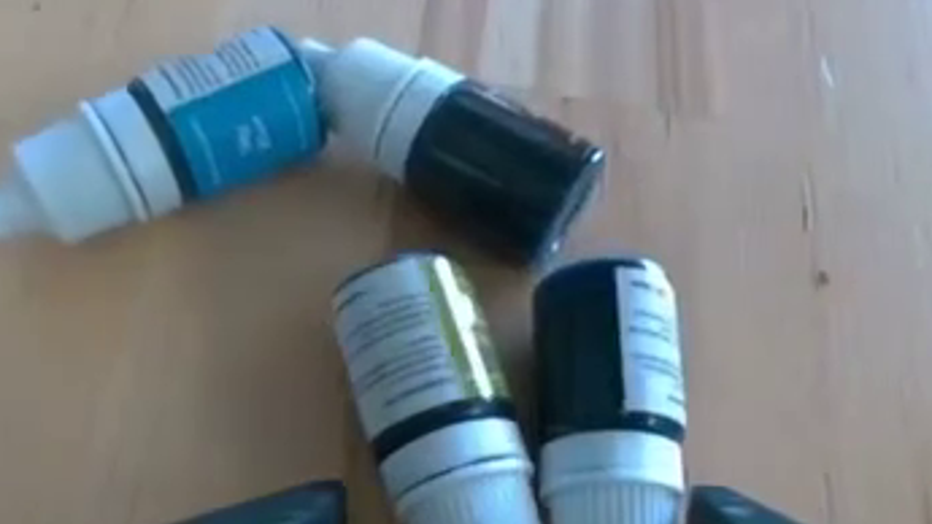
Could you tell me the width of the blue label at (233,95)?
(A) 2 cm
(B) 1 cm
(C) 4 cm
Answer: (A) 2 cm
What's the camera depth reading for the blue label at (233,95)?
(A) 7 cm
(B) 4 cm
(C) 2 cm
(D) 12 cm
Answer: (D) 12 cm
